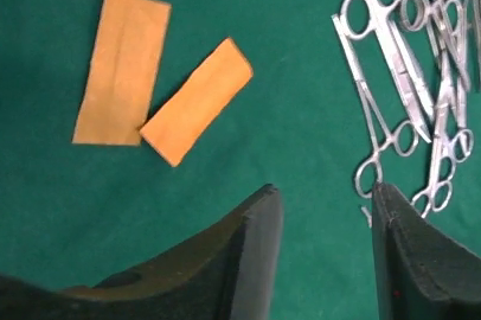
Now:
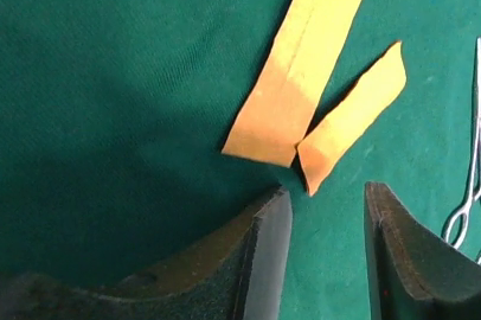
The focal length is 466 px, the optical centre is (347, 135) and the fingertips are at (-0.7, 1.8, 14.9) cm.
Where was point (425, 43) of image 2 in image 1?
[264, 32]
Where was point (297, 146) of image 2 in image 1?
[140, 129]
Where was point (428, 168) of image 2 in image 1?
[309, 131]
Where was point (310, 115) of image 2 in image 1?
[147, 106]
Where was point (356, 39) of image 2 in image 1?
[176, 45]
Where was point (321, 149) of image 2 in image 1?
[172, 130]
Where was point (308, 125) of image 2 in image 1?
[147, 113]
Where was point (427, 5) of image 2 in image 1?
[252, 3]
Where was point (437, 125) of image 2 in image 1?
[307, 94]
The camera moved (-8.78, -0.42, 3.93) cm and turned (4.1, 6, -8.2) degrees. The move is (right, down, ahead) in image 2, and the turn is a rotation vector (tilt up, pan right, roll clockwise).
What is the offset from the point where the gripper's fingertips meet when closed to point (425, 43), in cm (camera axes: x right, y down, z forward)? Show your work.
Match in image 1: (264, 32)
Lens distortion: small
Without the rotation = (264, 32) rotated by (-4.1, -6, 8.2) degrees = (228, 50)
Shift in x = 228 - 425 = -197 px
Pixels from centre = 228 - 347 = -119 px
Depth = (focal length × move right - pixels from centre × move ahead) / shift = (466 × (-8.78) - (-119) × 3.93) / (-197) = (-4091.48 - (-467.67)) / (-197) = -3623.81 / (-197) = 18.4 cm
Right of the camera = (x - centre x) × depth / focal length = (425 - 347) × 18.4 / 466 = 3.1 cm
Down from the camera = (y - centre y) × depth / focal length = (43 - 135) × 18.4 / 466 = -3.6 cm
From the fingertips = (right, down, depth) - fingertips = (3.1, -3.6, 18.4) - (-0.7, 1.8, 14.9) = (3.8, -5.4, 3.5) cm
Is that point where the fingertips would close? no
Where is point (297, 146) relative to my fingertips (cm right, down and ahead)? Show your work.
Match in image 1: (140, 129)
Lens distortion: small
Without the rotation = (140, 129) rotated by (-4.1, -6, 8.2) degrees = (80, 128)
Shift in x = 80 - 297 = -217 px
Pixels from centre = 80 - 347 = -267 px
Depth = (focal length × move right - pixels from centre × move ahead) / shift = (466 × (-8.78) - (-267) × 3.93) / (-217) = (-4091.48 - (-1049.31)) / (-217) = -3042.17 / (-217) = 14.0 cm
Right of the camera = (x - centre x) × depth / focal length = (297 - 347) × 14.0 / 466 = -1.5 cm
Down from the camera = (y - centre y) × depth / focal length = (146 - 135) × 14.0 / 466 = 0.3 cm
From the fingertips = (right, down, depth) - fingertips = (-1.5, 0.3, 14.0) - (-0.7, 1.8, 14.9) = (-0.8, -1.5, -0.9) cm
Is that point where the fingertips would close? maybe
